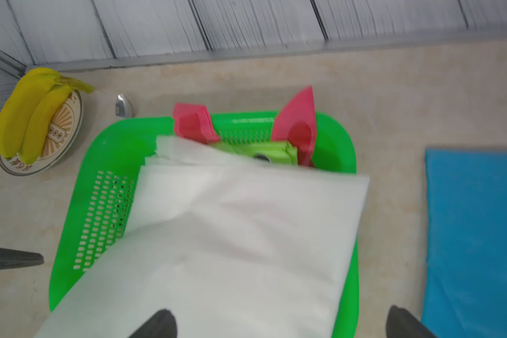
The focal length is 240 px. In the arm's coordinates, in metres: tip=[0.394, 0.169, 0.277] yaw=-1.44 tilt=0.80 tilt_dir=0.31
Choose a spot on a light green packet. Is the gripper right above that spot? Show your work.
Light green packet: pixel (270, 153)
Spot straight below the gripper: (310, 284)
Offset right in the image ≈ -0.051 m
Offset up in the image ≈ 0.141 m
Image right, in the arm's axes = (cos(yaw), sin(yaw)) = (cos(-1.44), sin(-1.44)) = (0.130, -0.991)
Image up, in the arm's axes = (-sin(yaw), cos(yaw)) = (0.991, 0.130)
Move = offset right × image right + offset up × image up = -0.051 × (0.130, -0.991) + 0.141 × (0.991, 0.130) = (0.133, 0.069) m
Goal = tip + move = (0.394, 0.169) + (0.133, 0.069) = (0.527, 0.238) m
Distance to move = √(0.133² + 0.069²) = 0.150 m
Lined up (within 0.02 m)? 0.150 ≥ 0.02, so no
